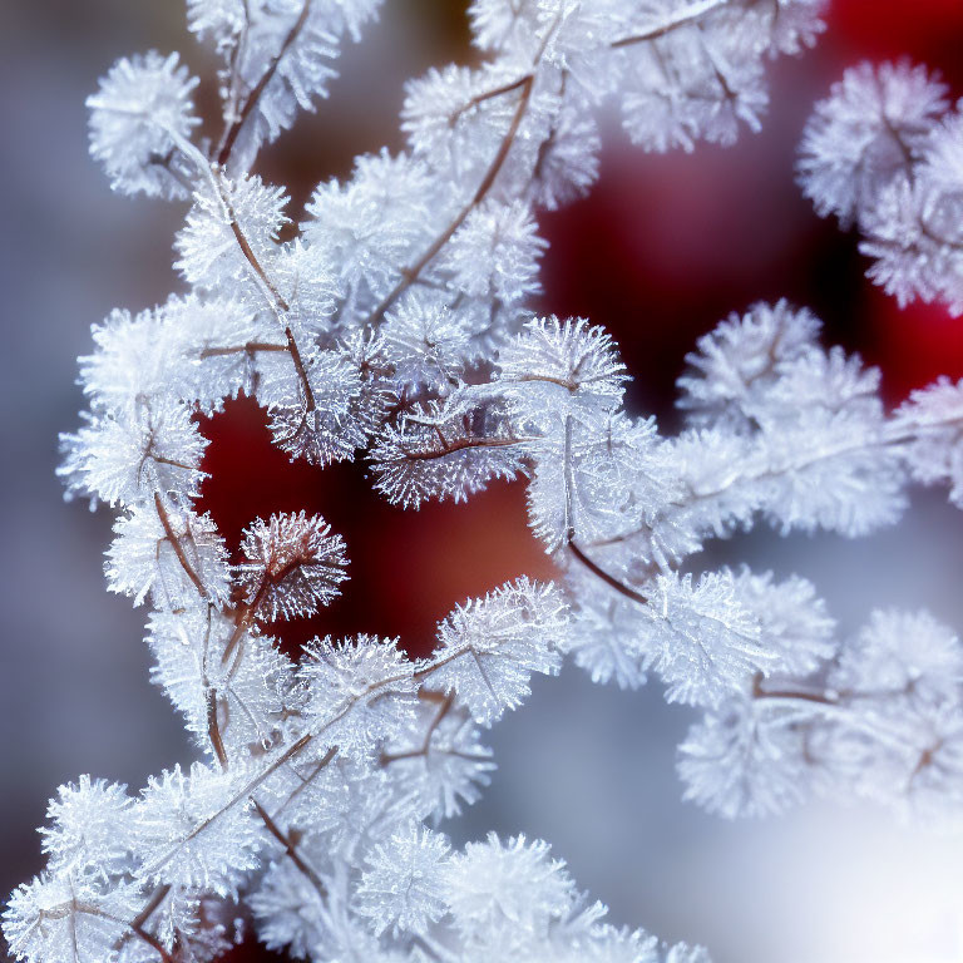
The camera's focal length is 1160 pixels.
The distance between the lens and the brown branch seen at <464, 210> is 0.106 metres.
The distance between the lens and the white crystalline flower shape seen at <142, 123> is 0.101 metres.
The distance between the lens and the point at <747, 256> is 0.124 metres.
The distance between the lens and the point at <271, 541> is 0.098 metres.
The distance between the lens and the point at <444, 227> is 0.108 metres.
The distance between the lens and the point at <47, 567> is 0.121 metres.
